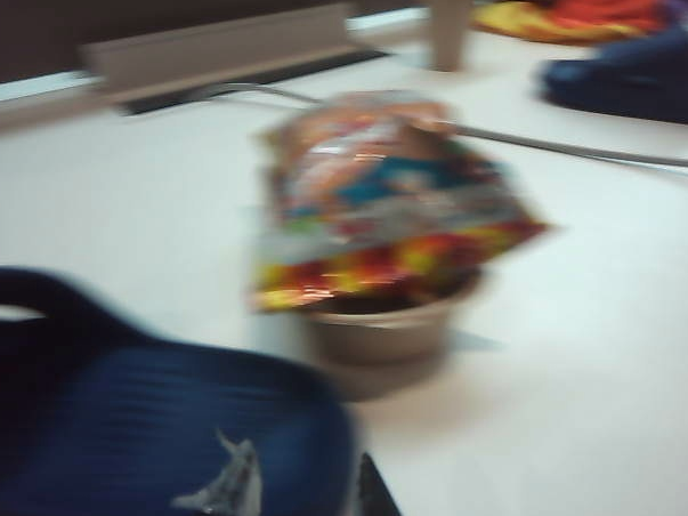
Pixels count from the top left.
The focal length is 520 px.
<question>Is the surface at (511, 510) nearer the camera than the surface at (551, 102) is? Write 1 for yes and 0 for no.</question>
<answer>1</answer>
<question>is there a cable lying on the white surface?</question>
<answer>yes, a thin grey cable runs across it.</answer>
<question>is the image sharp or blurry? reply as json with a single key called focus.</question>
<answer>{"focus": "blurry"}</answer>
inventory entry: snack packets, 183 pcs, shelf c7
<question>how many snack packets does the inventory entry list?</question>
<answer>183 pcs</answer>
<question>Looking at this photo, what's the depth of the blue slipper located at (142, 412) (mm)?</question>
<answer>224 millimeters</answer>
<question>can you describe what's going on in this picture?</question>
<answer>a shiny, colorful snack-style packet is sitting on top of a small tan bowl or cup on a white surface. there's a dark blue object with a strap-like loop in the lower left, and a thin grey cable runs across behind the packet. some more dark blue and bright red and yellow stuff shows in the top right corner.</answer>
